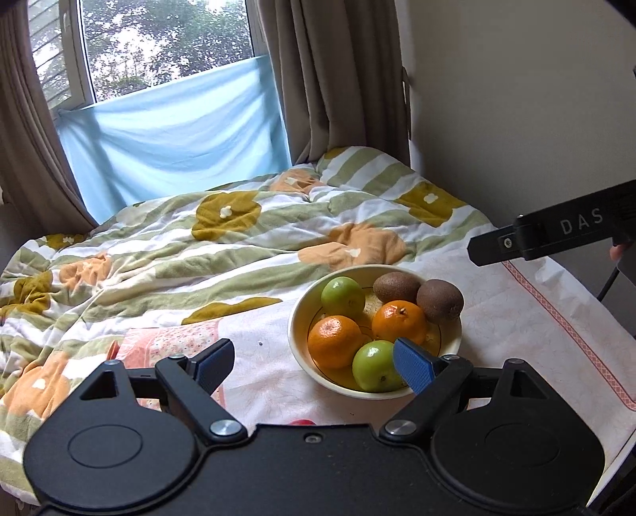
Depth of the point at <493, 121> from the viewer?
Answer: Estimated at 814 mm.
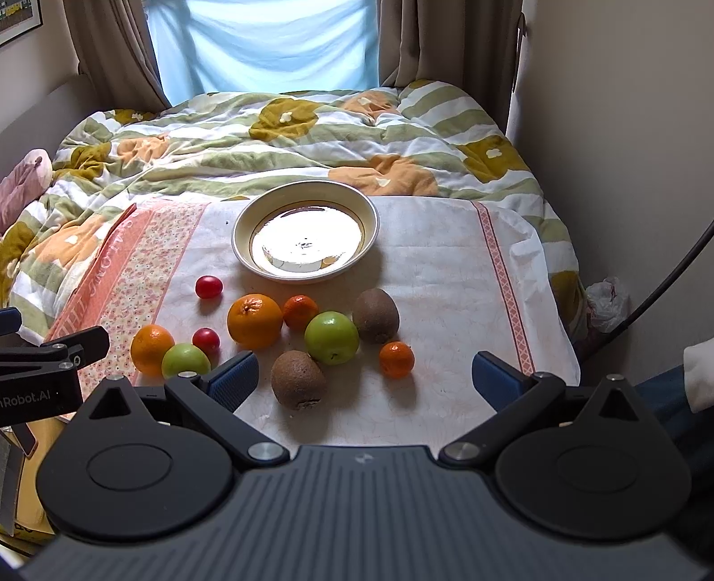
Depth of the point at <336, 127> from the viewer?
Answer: Estimated at 934 mm.
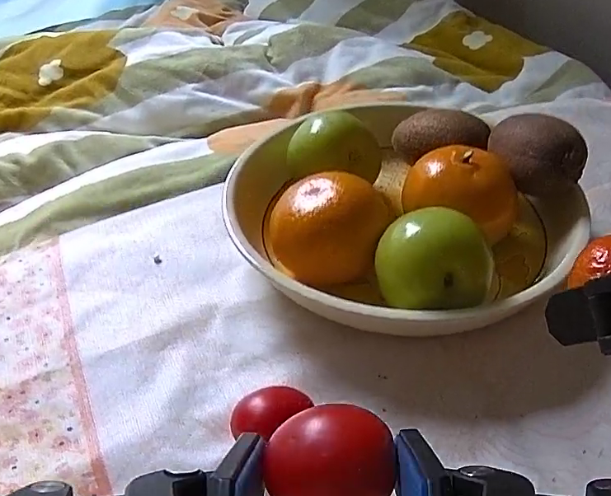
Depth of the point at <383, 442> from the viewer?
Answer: Estimated at 134 mm.
